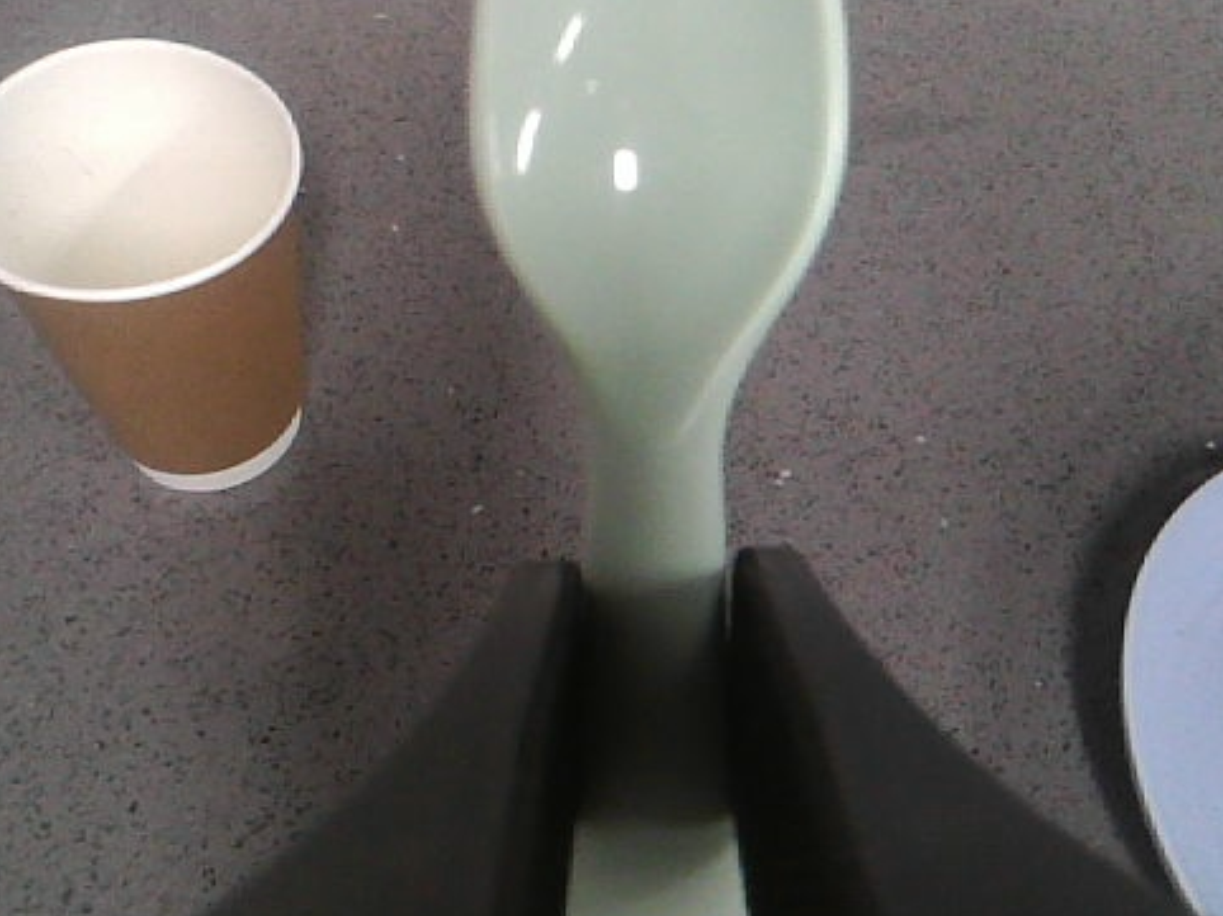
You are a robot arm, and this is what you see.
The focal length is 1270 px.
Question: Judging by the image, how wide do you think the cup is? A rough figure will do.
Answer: 8 cm, roughly.

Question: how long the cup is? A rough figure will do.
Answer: Around 13 cm long.

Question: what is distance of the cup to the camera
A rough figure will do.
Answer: The camera is 38 cm from the cup.

